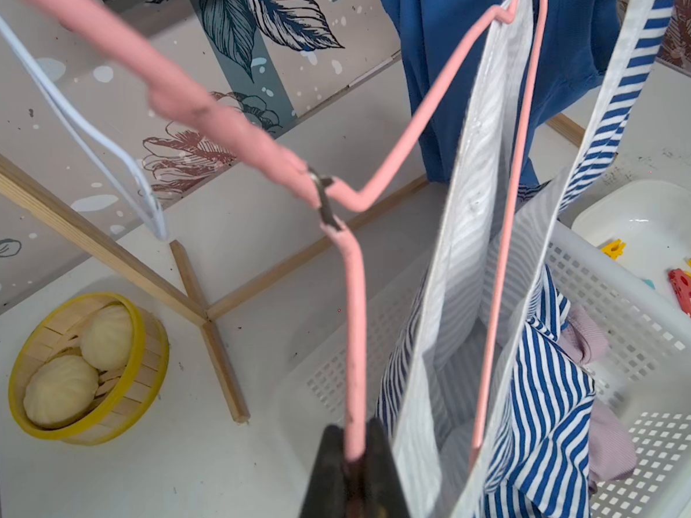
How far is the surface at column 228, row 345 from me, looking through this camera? 52.4 cm
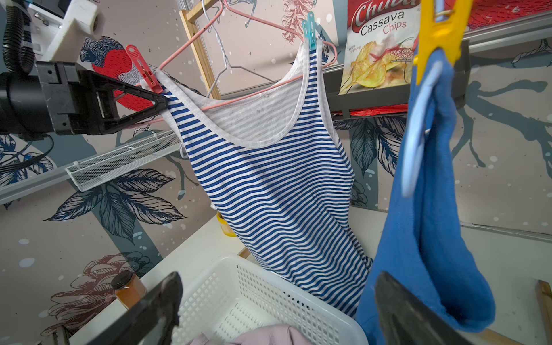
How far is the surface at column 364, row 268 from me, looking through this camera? 42.7 cm
